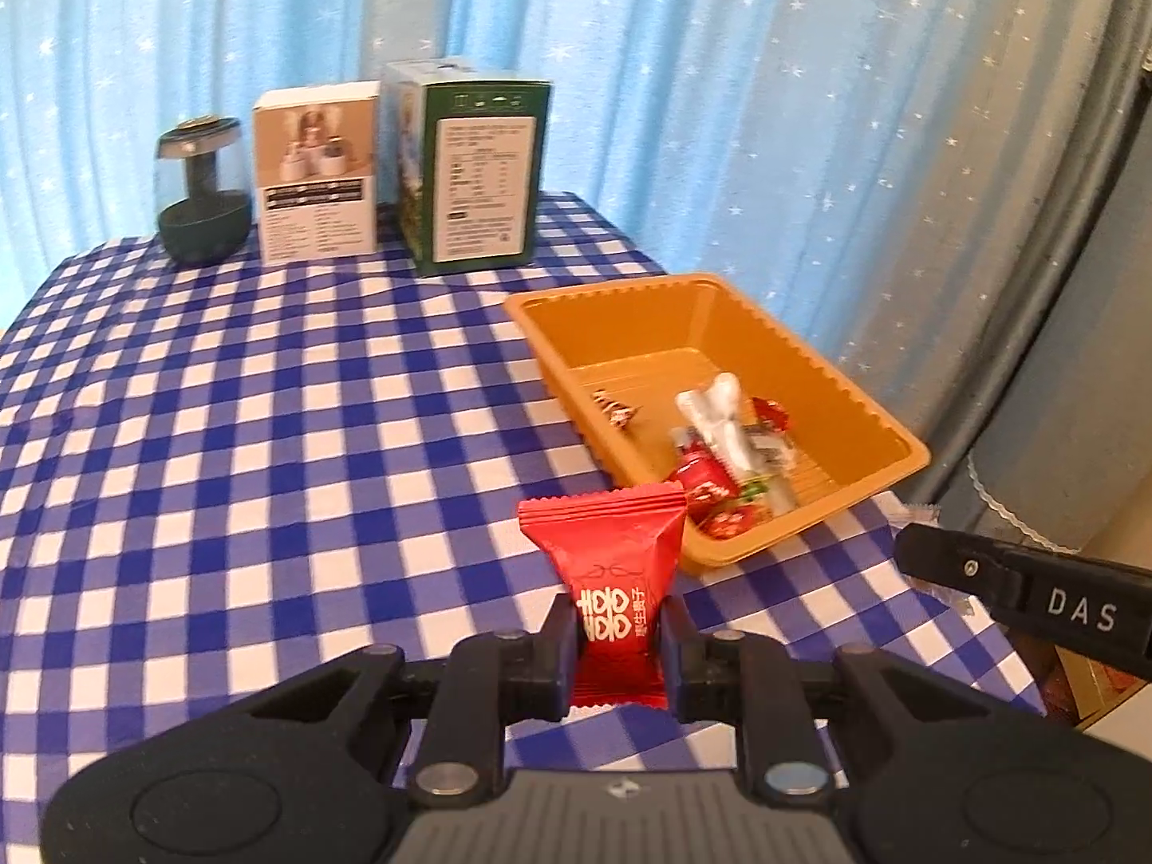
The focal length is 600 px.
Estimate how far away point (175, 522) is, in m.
0.300
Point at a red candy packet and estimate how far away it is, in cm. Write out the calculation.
Position in the image: (613, 547)
Edge pixels: (599, 492), (626, 702)
Span in the image = √((626 − 599)² + (702 − 492)²) = 212 px
True span ≈ 5.6 cm
Distance = focal length × true span ÷ span in the image = 600 × 5.6 ÷ 212 = 15.8 cm
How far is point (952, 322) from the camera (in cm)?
106.3
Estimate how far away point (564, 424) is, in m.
0.434
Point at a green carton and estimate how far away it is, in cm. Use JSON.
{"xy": [471, 132], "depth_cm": 47.4}
